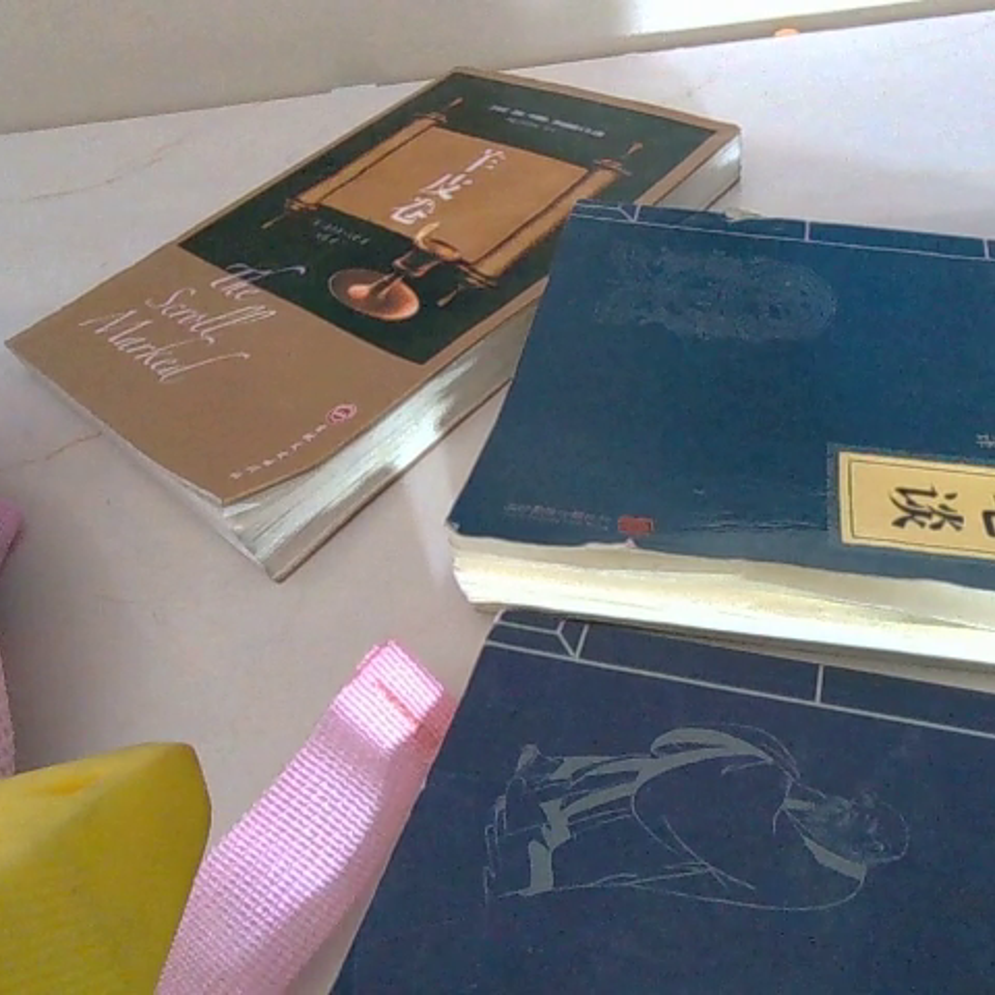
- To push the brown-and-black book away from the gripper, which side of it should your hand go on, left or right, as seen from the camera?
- right
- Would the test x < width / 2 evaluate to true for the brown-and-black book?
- yes
